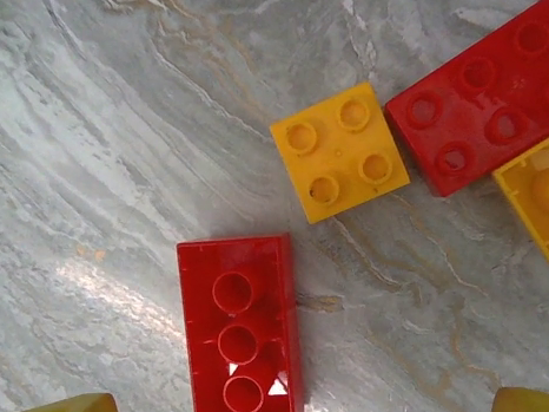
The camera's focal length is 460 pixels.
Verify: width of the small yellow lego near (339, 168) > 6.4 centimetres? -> no
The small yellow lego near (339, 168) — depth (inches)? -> 5.2 inches
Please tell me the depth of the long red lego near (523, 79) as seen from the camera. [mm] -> 123 millimetres
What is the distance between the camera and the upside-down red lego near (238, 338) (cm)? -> 14.3 centimetres
